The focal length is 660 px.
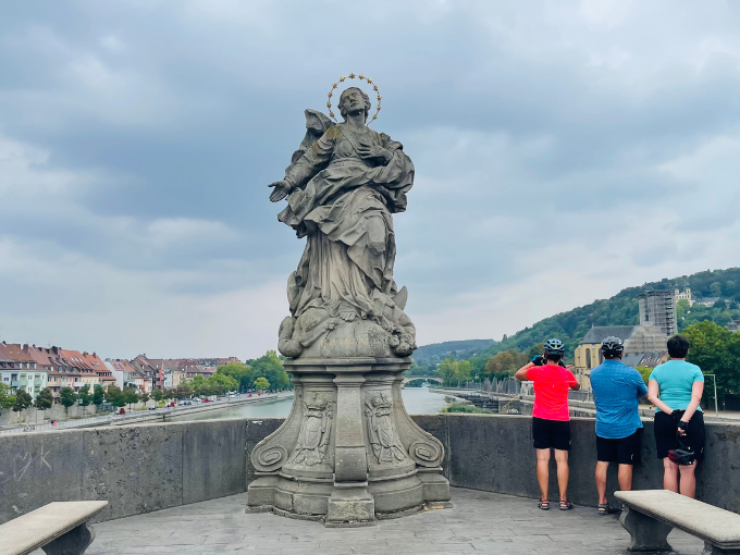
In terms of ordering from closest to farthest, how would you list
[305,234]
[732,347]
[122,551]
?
[122,551] → [305,234] → [732,347]

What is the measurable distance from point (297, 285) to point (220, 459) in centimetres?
218

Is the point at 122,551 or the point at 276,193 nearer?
the point at 122,551

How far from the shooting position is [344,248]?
7290mm

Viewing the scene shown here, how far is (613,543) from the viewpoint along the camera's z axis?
5.25 metres

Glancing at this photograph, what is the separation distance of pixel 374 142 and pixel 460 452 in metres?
3.83

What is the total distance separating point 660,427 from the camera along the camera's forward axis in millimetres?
5579

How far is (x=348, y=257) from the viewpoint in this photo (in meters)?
7.28

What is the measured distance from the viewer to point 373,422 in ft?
21.9

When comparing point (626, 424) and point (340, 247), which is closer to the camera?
point (626, 424)

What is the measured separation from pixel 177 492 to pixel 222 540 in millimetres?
1835

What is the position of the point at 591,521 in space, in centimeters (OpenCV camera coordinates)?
(202, 222, 605)

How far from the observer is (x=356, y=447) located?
6316mm

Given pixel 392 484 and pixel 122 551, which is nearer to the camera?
pixel 122 551

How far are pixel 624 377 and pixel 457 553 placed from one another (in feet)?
7.30

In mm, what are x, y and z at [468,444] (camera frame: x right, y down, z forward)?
(1184, 2009, 7985)

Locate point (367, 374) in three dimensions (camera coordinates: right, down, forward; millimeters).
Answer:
(-29, 989, 6731)

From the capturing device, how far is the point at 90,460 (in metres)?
6.46

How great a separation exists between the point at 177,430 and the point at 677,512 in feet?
16.5

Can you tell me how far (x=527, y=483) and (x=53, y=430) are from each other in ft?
16.4

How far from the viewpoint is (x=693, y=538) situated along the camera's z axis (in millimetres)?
5304

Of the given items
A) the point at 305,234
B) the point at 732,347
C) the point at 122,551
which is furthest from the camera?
the point at 732,347

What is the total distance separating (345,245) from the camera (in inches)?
286
